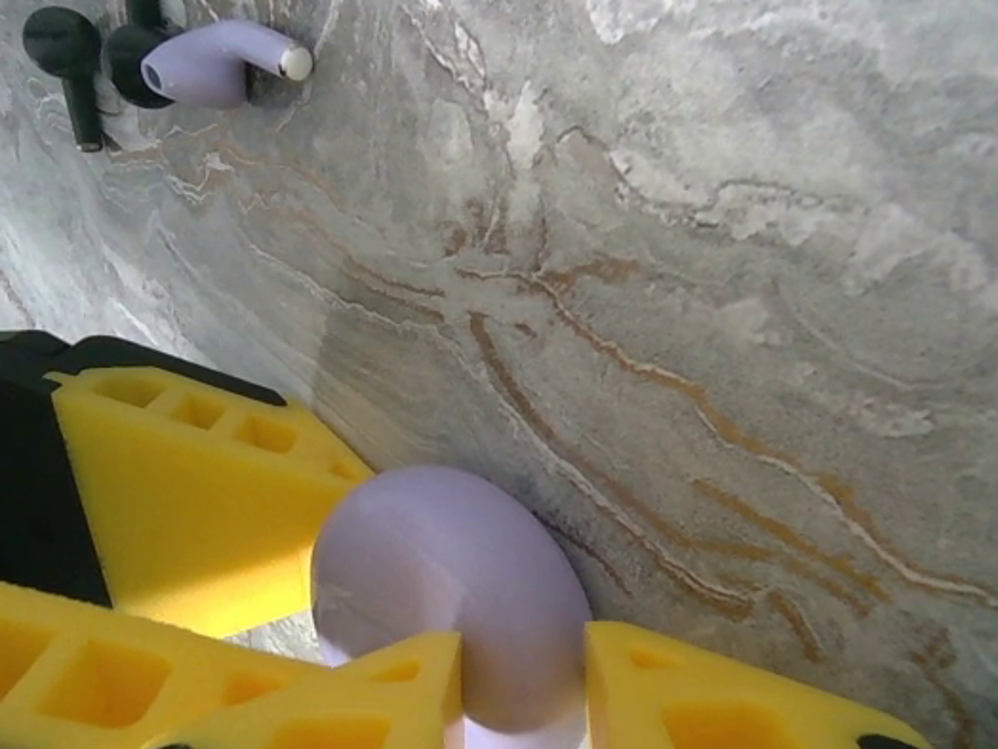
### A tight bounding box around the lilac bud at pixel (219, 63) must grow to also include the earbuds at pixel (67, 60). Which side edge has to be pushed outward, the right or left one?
left

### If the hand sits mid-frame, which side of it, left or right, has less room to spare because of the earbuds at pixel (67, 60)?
left

